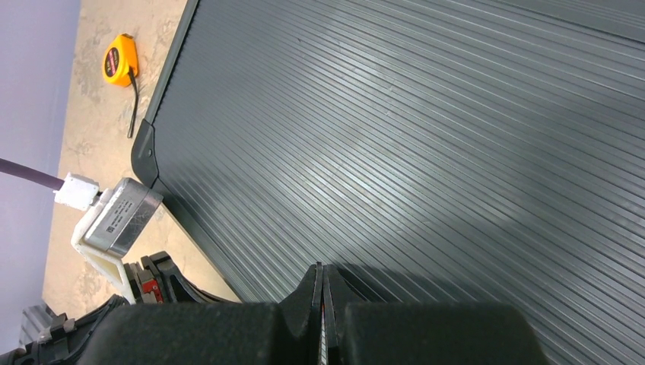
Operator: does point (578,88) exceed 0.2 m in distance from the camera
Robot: No
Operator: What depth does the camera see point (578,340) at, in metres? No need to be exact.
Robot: Approximately 0.03 m
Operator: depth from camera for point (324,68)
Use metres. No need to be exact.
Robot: Approximately 0.16 m
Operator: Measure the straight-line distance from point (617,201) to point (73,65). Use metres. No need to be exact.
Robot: Approximately 0.72 m
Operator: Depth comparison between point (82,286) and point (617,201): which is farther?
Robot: Point (82,286)
